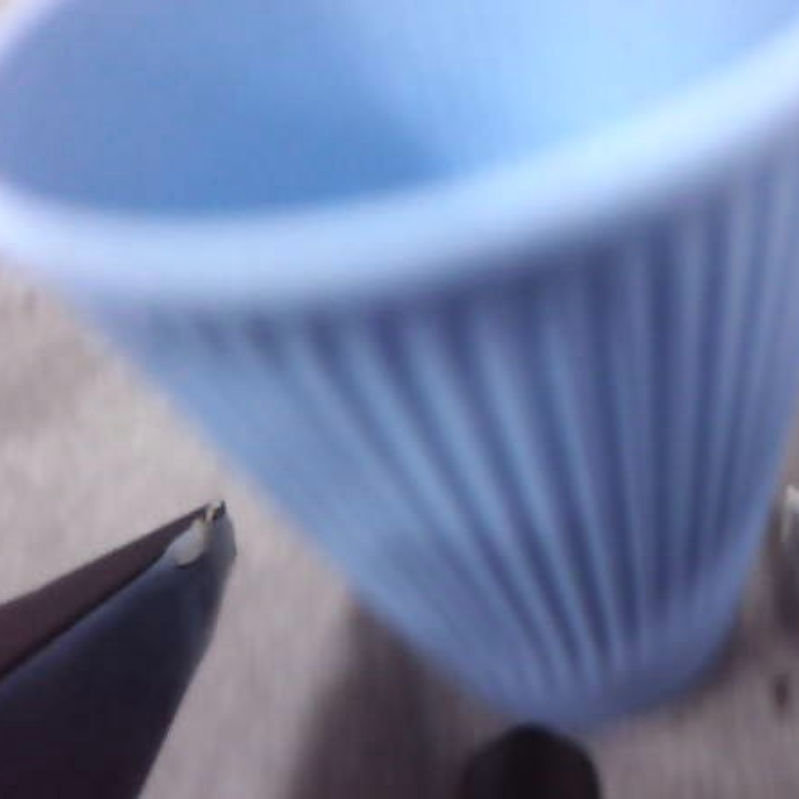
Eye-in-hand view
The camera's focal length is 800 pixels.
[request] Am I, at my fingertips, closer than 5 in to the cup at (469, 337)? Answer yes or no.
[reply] yes
